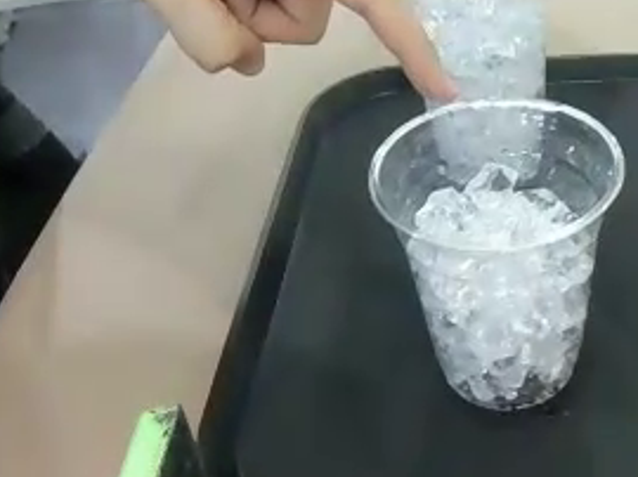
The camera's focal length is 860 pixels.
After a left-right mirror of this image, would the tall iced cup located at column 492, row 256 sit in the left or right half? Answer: left
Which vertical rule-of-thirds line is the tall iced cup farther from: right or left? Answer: left
